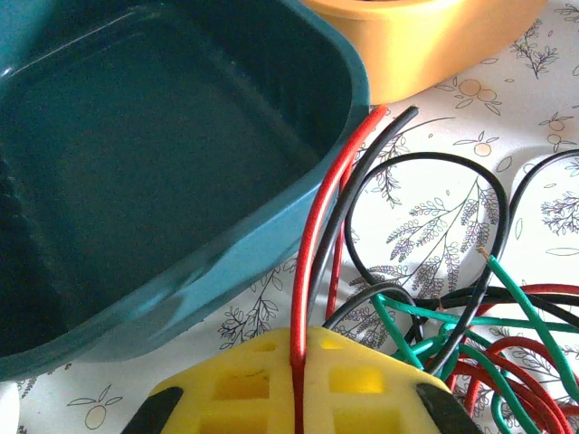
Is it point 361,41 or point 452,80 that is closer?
point 361,41

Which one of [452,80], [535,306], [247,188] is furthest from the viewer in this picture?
[452,80]

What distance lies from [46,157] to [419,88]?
0.211 m

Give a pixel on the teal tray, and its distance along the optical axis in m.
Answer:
[181,136], 0.196 m

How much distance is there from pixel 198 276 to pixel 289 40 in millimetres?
106

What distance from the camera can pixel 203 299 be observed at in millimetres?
116

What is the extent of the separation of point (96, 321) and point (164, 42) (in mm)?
211

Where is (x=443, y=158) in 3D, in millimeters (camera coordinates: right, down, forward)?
(74, -29, 172)

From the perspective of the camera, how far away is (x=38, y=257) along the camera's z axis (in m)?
0.170

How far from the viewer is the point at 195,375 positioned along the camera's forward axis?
69 millimetres

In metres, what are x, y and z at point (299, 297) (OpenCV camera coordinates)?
(0.001, 0.016, 0.072)

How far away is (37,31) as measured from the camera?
226 mm

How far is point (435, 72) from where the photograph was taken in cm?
17.8

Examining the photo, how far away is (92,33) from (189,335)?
0.738ft

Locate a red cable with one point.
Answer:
(312, 244)

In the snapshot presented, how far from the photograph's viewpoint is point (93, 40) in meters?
0.243

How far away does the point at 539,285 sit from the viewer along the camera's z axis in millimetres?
139

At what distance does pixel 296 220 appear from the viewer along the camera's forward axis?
0.107m

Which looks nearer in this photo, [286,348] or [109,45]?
[286,348]
